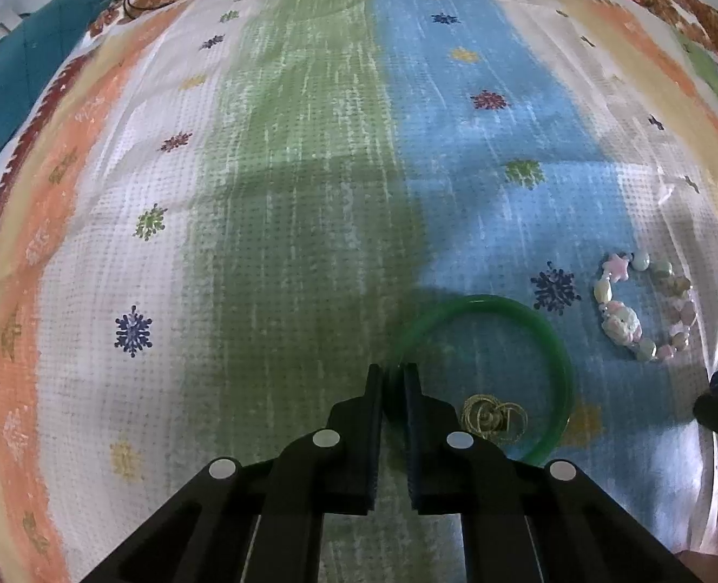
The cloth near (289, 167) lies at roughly 150 mm from the camera.
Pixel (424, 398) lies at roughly 93 mm from the camera.
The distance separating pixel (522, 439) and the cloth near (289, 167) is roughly 155 mm.
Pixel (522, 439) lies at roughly 103 mm from the camera.
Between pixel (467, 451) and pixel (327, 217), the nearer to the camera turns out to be pixel (467, 451).
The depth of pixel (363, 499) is 61 mm.
